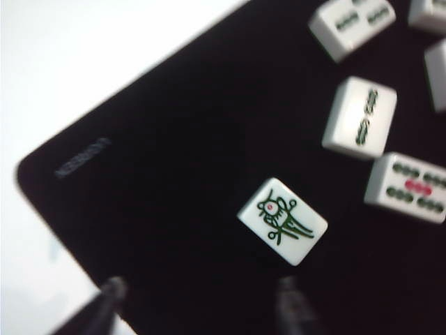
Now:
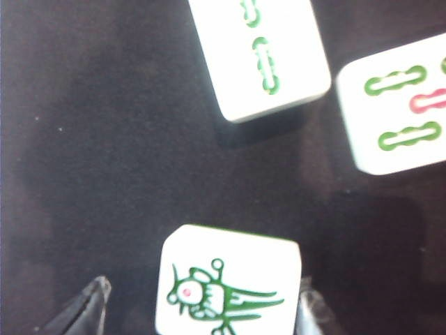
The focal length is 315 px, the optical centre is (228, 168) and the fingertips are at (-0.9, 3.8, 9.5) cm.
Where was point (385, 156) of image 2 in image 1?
[386, 197]
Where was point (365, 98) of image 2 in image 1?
[391, 169]
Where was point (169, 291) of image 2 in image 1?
[262, 201]
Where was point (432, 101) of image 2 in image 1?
[414, 187]
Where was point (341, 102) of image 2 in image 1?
[376, 168]
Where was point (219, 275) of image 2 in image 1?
[290, 208]
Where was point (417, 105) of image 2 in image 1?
[408, 185]
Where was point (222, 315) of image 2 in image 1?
[280, 227]
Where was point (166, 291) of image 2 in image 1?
[260, 200]
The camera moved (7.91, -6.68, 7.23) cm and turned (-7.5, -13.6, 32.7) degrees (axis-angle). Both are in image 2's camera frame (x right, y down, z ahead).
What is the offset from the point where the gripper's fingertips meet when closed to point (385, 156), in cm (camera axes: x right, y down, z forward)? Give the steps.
Same point in image 1: (386, 197)
Lens distortion: small
Without the rotation = (386, 197) rotated by (7.5, 13.6, -32.7) degrees = (470, 29)
Disparity in y = 29 - 156 = -127 px
Pixels from centre = 29 - 168 = -139 px
Depth = (focal length * move down - pixels from centre * move ahead) / disparity = (315 * (-6.68) - (-139) * 7.23) / (-127) = (-2104.2 - (-1004.97)) / (-127) = -1099.23 / (-127) = 8.7 cm
Right of the camera = (x - centre x) * depth / focal length = (385 - 228) * 8.7 / 315 = 4.3 cm
Down from the camera = (y - centre y) * depth / focal length = (156 - 168) * 8.7 / 315 = -0.3 cm
Offset = (right, down, depth) - fingertips = (4.3, -0.3, 8.7) - (-0.9, 3.8, 9.5) = (5.2, -4.1, -0.8) cm
Between the fingers? no
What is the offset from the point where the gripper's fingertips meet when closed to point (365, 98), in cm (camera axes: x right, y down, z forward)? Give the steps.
Same point in image 1: (391, 169)
Lens distortion: small
Without the rotation = (391, 169) rotated by (7.5, 13.6, -32.7) degrees = (459, -4)
Disparity in y = -4 - 98 = -102 px
Pixels from centre = -4 - 168 = -172 px
Depth = (focal length * move down - pixels from centre * move ahead) / disparity = (315 * (-6.68) - (-172) * 7.23) / (-102) = (-2104.2 - (-1243.56)) / (-102) = -860.64 / (-102) = 8.4 cm
Right of the camera = (x - centre x) * depth / focal length = (365 - 228) * 8.4 / 315 = 3.7 cm
Down from the camera = (y - centre y) * depth / focal length = (98 - 168) * 8.4 / 315 = -1.9 cm
Offset = (right, down, depth) - fingertips = (3.7, -1.9, 8.4) - (-0.9, 3.8, 9.5) = (4.6, -5.7, -1.1) cm
Between the fingers? no
